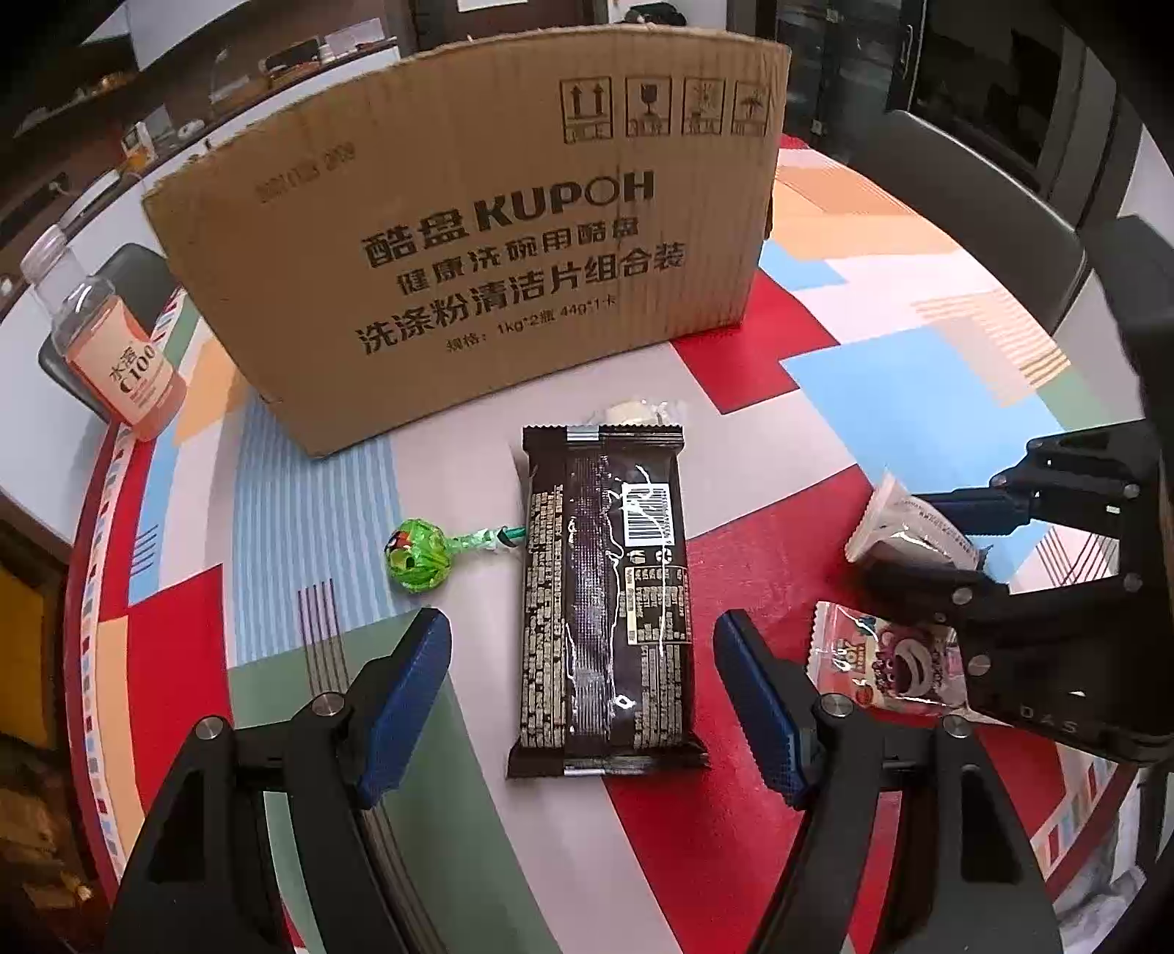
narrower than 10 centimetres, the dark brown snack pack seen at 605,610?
yes
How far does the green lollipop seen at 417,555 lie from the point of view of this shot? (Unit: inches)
5.7 inches
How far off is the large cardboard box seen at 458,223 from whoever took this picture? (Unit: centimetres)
12.4 centimetres
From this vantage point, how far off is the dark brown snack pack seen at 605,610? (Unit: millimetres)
137 millimetres
